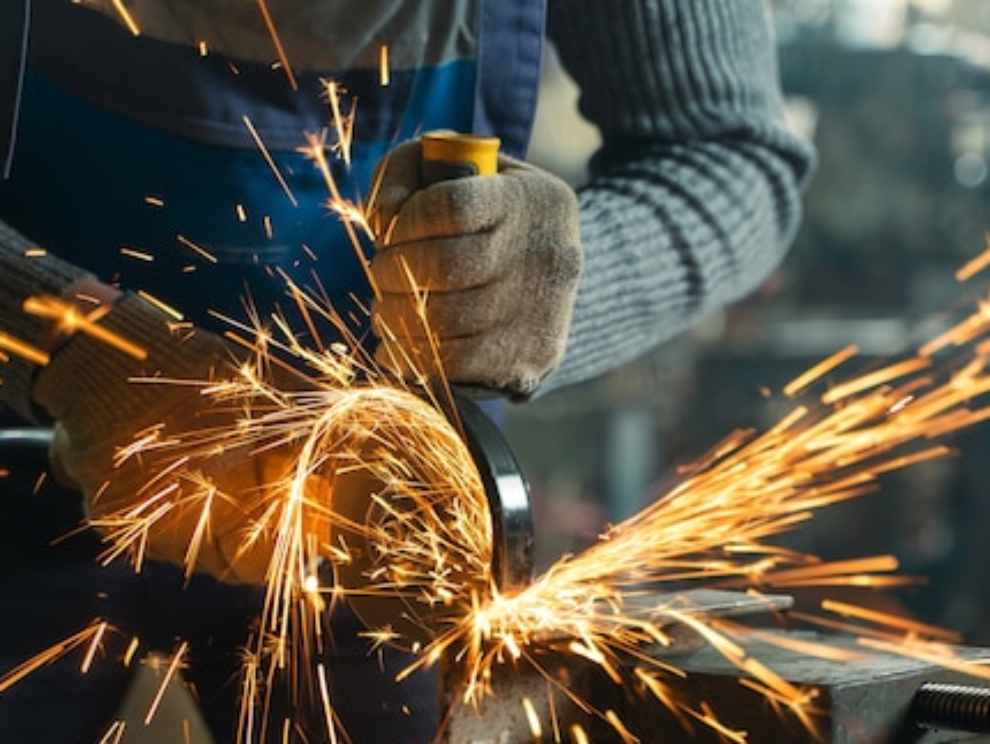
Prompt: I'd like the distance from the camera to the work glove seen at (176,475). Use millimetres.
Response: Looks like 1451 millimetres.

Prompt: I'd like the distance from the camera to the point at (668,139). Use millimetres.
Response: Looks like 1811 millimetres.

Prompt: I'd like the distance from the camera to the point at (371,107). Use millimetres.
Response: Looks like 1657 millimetres.

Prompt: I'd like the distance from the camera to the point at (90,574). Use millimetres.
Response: Looks like 1677 millimetres.

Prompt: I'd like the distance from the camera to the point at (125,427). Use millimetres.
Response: Looks like 1455 millimetres.

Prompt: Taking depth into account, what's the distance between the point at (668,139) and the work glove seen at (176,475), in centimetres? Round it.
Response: Roughly 50 centimetres in a straight line.

